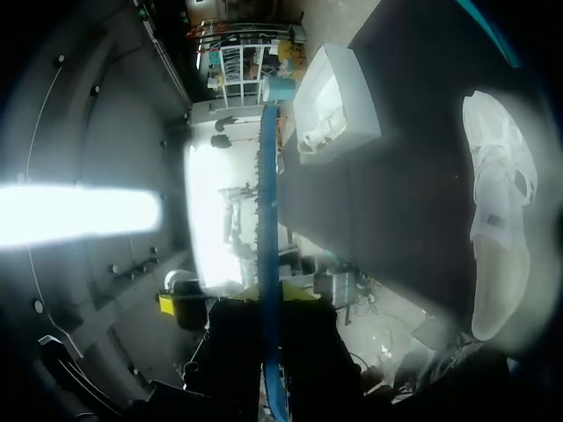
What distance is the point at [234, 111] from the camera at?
4.51 m.
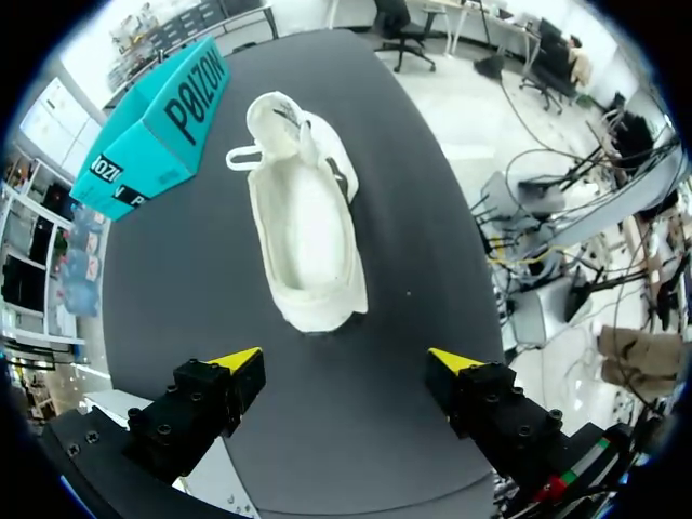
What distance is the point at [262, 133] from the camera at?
0.15 m.
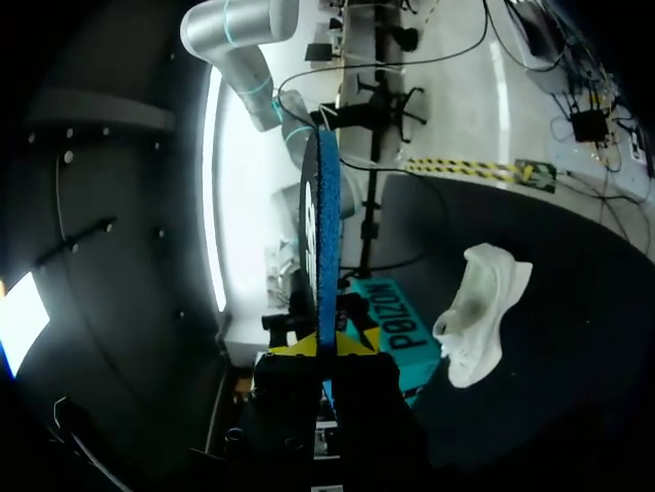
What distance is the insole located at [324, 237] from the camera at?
0.07 m.
